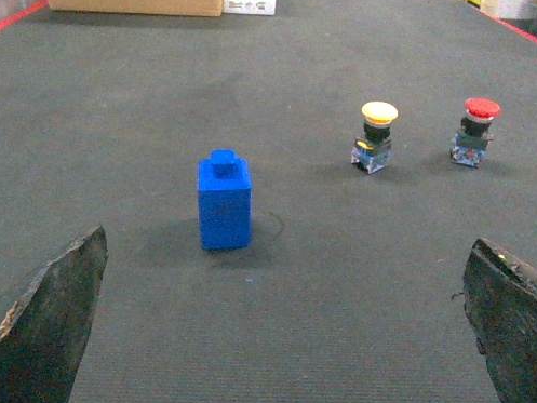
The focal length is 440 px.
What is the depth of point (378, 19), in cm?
117.7
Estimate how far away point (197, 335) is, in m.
0.330
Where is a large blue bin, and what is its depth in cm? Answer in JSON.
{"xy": [223, 173], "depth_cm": 38.1}
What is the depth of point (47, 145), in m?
0.565
